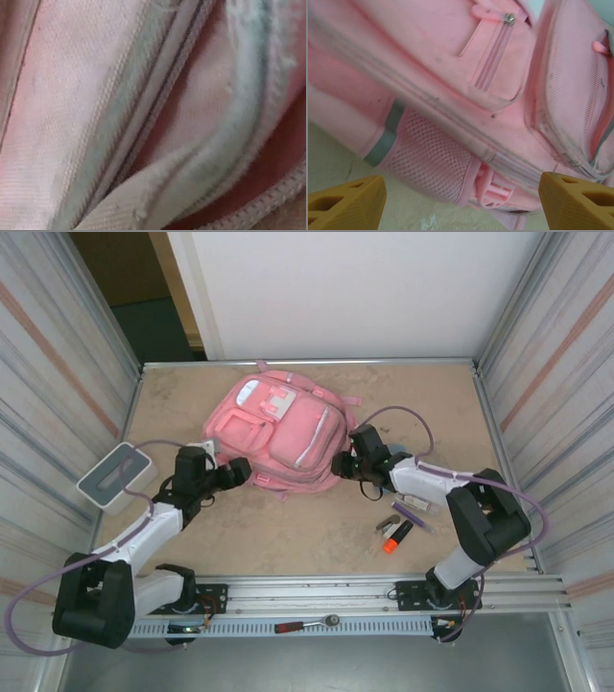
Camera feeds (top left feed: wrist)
How far does the camera sit from the point at column 170, row 116, in inches? Answer: About 3.7 in from the camera.
What is the true 3D distance from the point at column 43, row 87 to the point at column 128, row 112, in inches? Answer: Around 0.9 in, point to point.
Give me the range from the camera to the student bag at column 103, row 35. [inches] Answer: It's roughly 3.6 in from the lens.
If I'm looking through this camera, how far away is the point at column 244, row 189, in inches? Answer: Approximately 3.5 in.
what's the real distance the student bag at column 103, row 35 to the point at column 149, row 207
[inches] Answer: I'd say 1.3 in.
Estimate, in the real 3D scene, the distance from the point at column 170, row 116 to the point at column 94, row 65. [inches] Answer: That's roughly 0.7 in.
More than 8 in between the camera and the point at column 141, row 222? Answer: nope
